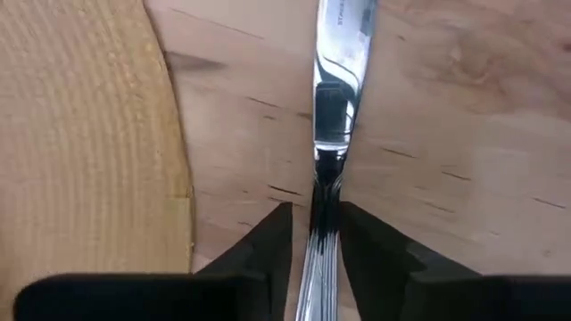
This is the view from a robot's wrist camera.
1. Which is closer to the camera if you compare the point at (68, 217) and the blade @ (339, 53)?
the blade @ (339, 53)
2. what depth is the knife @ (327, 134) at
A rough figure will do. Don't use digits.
eleven centimetres
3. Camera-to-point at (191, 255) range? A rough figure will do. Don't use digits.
twelve centimetres
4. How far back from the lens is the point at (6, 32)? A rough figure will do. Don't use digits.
twelve centimetres
